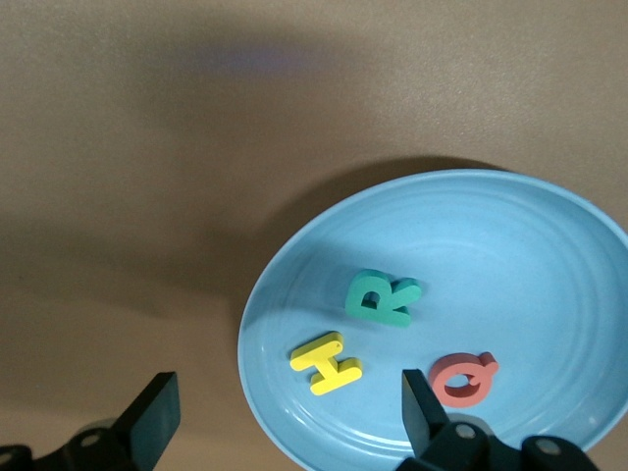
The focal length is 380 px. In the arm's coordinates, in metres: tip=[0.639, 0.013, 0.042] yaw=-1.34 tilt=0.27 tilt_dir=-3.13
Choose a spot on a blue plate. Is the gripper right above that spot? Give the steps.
Blue plate: pixel (517, 264)
Where the gripper would land: (298, 324)
Error right in the picture ~ 0.109 m
Error up in the picture ~ 0.034 m
Picture right, in the arm's axes = (cos(yaw), sin(yaw)) = (cos(-1.34), sin(-1.34)) = (0.229, -0.973)
Picture up, in the arm's axes = (-sin(yaw), cos(yaw)) = (0.973, 0.229)
Move = error right * picture right + error up * picture up = 0.109 * (0.229, -0.973) + 0.034 * (0.973, 0.229) = (0.058, -0.098) m
Target = tip + move = (0.639, 0.013) + (0.058, -0.098) = (0.697, -0.085) m
Length of the move = sqrt(0.058**2 + (-0.098)**2) = 0.114 m
Lined up (within 0.02 m)? 0.114 >= 0.02, so no
